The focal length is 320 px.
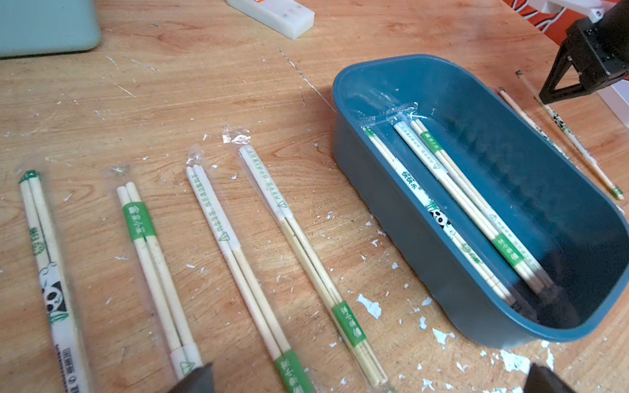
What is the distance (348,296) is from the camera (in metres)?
0.22

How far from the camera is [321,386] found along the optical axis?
0.19m

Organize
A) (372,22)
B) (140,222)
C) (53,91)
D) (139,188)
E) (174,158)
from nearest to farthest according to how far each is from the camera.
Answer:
(140,222), (139,188), (174,158), (53,91), (372,22)

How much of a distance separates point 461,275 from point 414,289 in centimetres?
5.5

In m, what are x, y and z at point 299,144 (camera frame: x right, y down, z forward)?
(-0.011, -0.044, 0.298)

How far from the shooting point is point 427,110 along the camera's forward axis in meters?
0.34

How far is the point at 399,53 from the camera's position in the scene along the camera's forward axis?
0.43 metres

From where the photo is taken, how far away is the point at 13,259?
8.29 inches

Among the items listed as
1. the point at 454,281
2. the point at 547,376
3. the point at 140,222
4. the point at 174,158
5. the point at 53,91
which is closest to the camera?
the point at 547,376

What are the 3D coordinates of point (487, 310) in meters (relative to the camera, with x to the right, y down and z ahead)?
(0.101, 0.062, 0.172)

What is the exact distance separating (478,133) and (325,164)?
16.3 cm

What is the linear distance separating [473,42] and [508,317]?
479mm

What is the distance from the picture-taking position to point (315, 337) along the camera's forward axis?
0.665 ft

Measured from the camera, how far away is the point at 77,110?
28.2cm

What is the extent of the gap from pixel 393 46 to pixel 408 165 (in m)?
0.21

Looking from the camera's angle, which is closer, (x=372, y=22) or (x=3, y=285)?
(x=3, y=285)

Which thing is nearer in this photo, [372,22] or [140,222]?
[140,222]

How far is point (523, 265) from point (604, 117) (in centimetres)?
37.9

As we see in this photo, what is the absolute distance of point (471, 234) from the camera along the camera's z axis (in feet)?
0.86

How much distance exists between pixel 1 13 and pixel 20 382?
9.54 inches

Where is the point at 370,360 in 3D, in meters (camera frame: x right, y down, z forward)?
(0.036, 0.095, 0.193)

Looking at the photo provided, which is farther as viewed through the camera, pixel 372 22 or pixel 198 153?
pixel 372 22

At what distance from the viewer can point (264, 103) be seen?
0.32 meters
